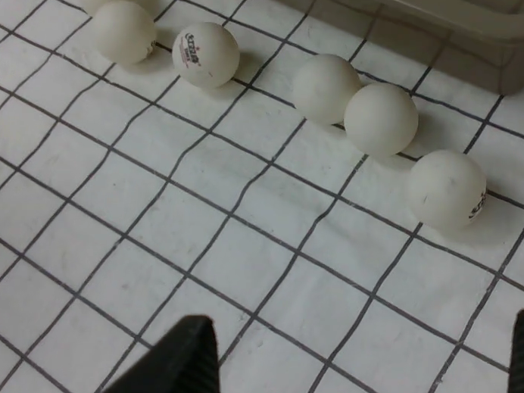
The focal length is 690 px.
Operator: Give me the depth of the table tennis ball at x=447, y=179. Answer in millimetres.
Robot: 272mm.
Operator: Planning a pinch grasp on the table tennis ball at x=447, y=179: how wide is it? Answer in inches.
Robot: 1.2in.
